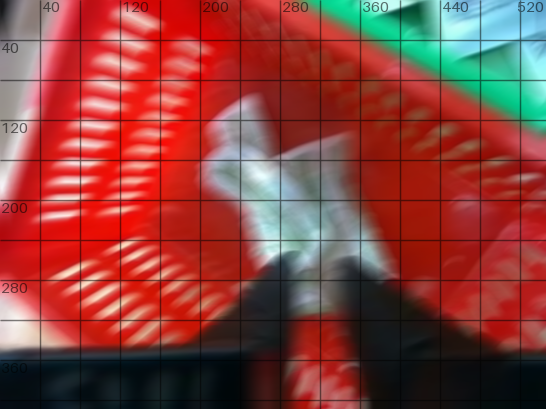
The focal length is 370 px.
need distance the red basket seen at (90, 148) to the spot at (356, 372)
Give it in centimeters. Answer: 10.7 cm
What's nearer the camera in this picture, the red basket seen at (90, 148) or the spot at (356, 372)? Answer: the spot at (356, 372)
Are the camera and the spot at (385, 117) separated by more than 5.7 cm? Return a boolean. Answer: true
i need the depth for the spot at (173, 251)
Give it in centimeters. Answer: 16.0 cm
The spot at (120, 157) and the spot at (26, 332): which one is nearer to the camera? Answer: the spot at (120, 157)
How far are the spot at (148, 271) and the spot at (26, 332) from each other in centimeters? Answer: 11.0 cm
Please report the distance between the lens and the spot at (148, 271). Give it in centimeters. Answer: 14.8 cm
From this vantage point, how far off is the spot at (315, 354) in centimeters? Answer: 14.5 cm
